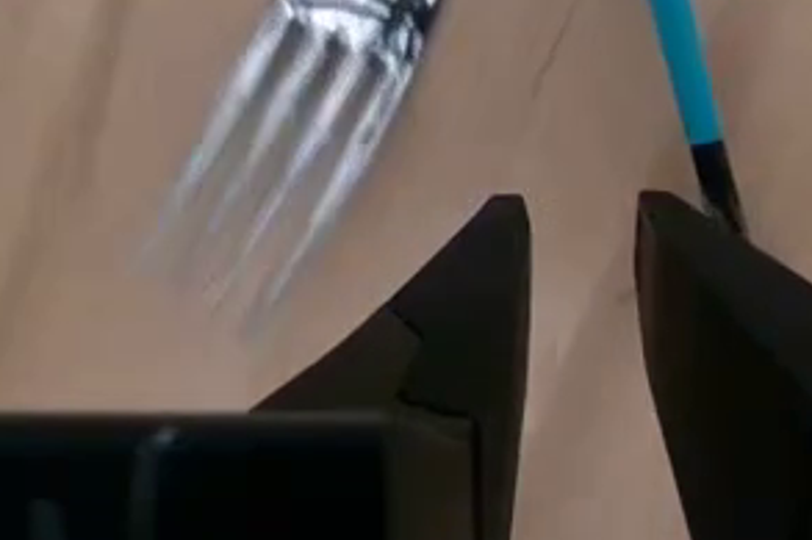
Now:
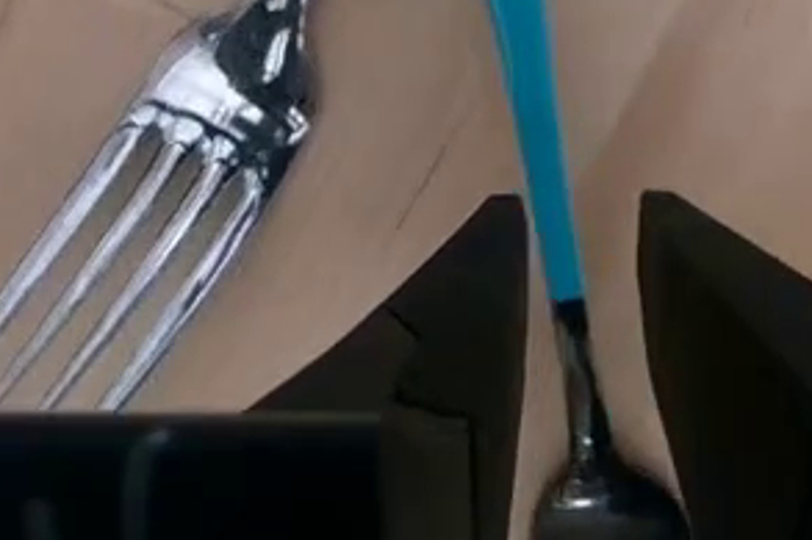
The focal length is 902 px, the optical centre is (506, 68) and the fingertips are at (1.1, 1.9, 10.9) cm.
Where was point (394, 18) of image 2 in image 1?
out of view
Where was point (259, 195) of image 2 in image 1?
[401, 71]
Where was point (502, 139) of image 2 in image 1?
[628, 1]
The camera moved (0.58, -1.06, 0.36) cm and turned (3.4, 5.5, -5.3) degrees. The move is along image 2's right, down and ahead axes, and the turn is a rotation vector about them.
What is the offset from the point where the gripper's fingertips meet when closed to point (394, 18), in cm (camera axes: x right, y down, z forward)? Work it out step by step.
In image 1: out of view, so can't triangulate
Estimated depth ≈ 12.6 cm
Right of the camera = (x - centre x) * depth / focal length = (394 - 506) * 12.6 / 902 = -1.6 cm
Down from the camera = (y - centre y) * depth / focal length = (18 - 68) * 12.6 / 902 = -0.7 cm
Offset = (right, down, depth) - fingertips = (-1.6, -0.7, 12.6) - (1.1, 1.9, 10.9) = (-2.7, -2.6, 1.7) cm
Would the fingertips close on that exact spot? no
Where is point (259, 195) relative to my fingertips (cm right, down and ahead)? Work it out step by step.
In image 1: (401, 71)
Lens distortion: small
Corrected for the turn = (401, 71) rotated by (-3.4, -5.5, 5.3) degrees = (309, 111)
Disparity in y = 111 - 195 = -84 px
Pixels from centre = 111 - 68 = 43 px
Depth = (focal length * move down - pixels from centre * move ahead) / disparity = (902 * (-1.06) - 43 * 0.36) / (-84) = (-956.12 - 15.48) / (-84) = -971.6 / (-84) = 11.6 cm
Right of the camera = (x - centre x) * depth / focal length = (259 - 506) * 11.6 / 902 = -3.2 cm
Down from the camera = (y - centre y) * depth / focal length = (195 - 68) * 11.6 / 902 = 1.6 cm
Offset = (right, down, depth) - fingertips = (-3.2, 1.6, 11.6) - (1.1, 1.9, 10.9) = (-4.3, -0.3, 0.7) cm
Would the fingertips close on that exact spot? maybe
